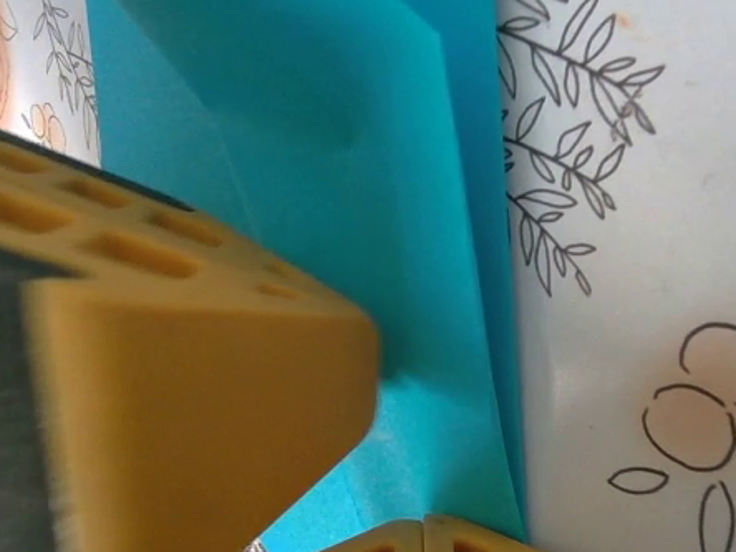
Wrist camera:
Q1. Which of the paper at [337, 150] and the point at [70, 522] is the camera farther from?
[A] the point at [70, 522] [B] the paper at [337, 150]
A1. [B]

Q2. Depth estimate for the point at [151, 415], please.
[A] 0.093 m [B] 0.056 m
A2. [B]

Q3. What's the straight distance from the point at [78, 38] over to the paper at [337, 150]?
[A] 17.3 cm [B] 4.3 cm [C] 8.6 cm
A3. [C]

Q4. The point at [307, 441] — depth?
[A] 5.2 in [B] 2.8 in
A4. [B]

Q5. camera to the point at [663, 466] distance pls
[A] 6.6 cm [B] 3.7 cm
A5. [A]

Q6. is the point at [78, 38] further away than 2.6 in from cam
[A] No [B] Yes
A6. [B]

